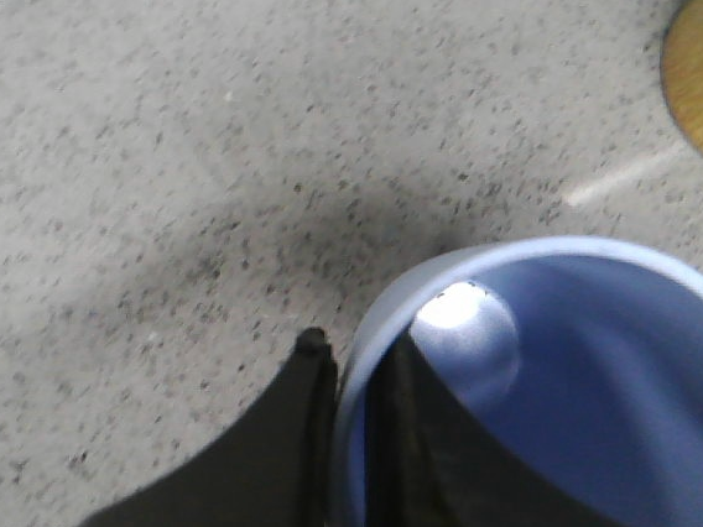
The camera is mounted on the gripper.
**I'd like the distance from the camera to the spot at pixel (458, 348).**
About 20.8 cm.

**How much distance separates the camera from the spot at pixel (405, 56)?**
About 22.6 cm.

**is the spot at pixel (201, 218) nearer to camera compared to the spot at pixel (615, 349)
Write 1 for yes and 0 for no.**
0

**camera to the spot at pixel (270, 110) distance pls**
About 22.3 cm.

